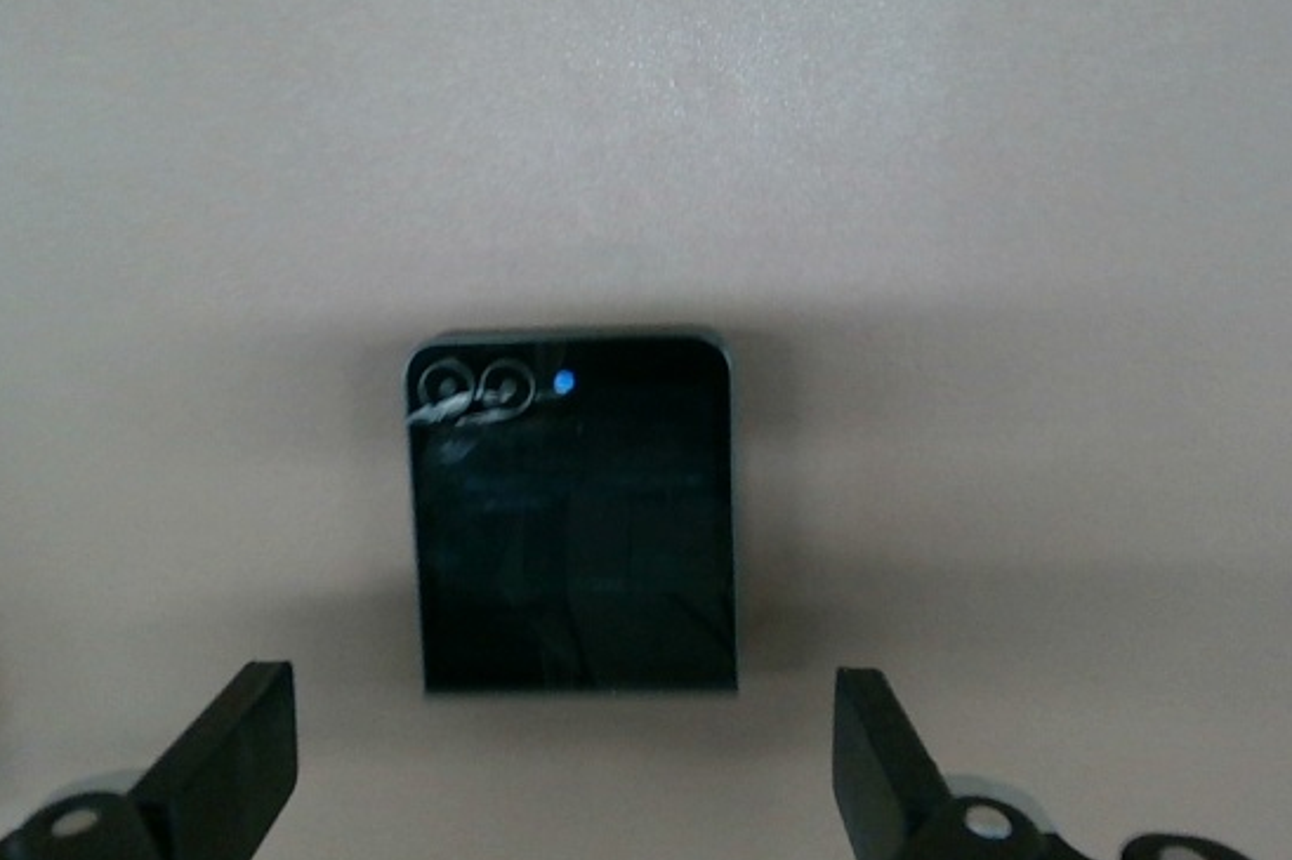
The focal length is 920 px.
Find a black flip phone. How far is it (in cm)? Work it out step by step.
Location: (567, 451)
Endpoints: (569, 334), (573, 690)
Span in the image = √((573 − 569)² + (690 − 334)²) = 356 px
True span ≈ 7.7 cm
Distance from the camera = focal length × true span ÷ span in the image = 920 × 7.7 ÷ 356 = 19.9 cm
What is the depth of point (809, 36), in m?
0.194
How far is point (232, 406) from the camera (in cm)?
21.0
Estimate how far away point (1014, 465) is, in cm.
20.5
